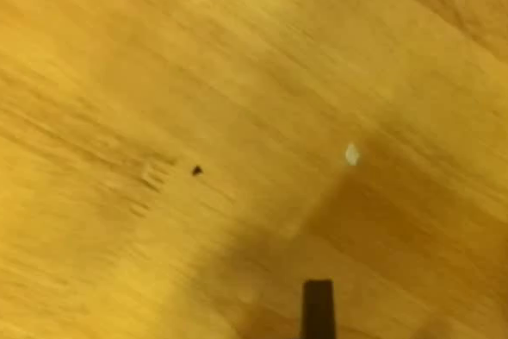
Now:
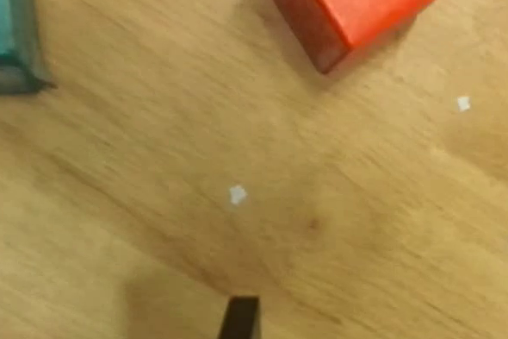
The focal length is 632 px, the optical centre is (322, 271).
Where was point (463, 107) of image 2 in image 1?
out of view
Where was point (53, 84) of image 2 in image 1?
out of view
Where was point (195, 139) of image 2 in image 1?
out of view
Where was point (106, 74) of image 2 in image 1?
out of view
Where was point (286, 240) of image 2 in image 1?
out of view
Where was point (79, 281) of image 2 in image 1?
[336, 18]
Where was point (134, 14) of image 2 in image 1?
out of view
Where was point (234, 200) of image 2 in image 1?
out of view
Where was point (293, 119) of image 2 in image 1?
out of view
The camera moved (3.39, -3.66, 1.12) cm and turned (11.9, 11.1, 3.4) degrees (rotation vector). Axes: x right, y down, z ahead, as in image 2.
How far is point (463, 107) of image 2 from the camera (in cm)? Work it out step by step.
In image 1: out of view, so can't triangulate
Estimated depth ≈ 20.9 cm
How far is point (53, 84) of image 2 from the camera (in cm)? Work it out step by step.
In image 1: out of view, so can't triangulate
Estimated depth ≈ 17.9 cm
